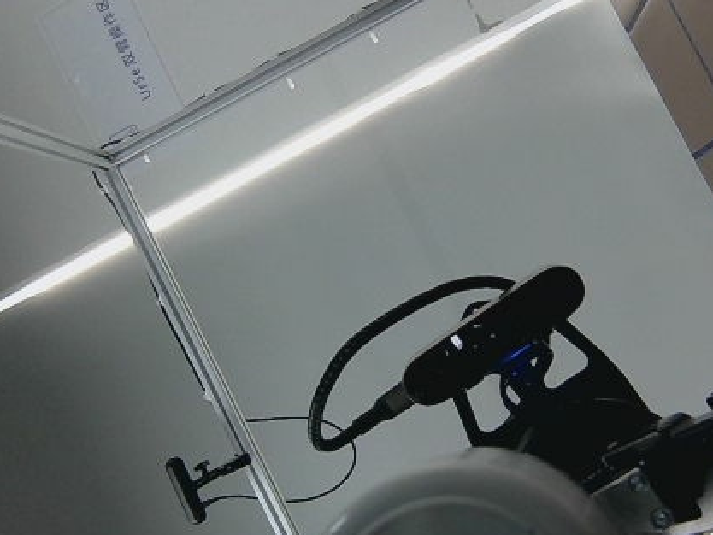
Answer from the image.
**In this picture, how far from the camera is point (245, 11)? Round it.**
259 centimeters.

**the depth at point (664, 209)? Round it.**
231 centimeters.

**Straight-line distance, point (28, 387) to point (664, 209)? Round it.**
207 centimeters.

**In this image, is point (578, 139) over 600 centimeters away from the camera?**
No.

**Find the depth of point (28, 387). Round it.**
261 centimeters.

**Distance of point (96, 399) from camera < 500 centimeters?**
Yes.

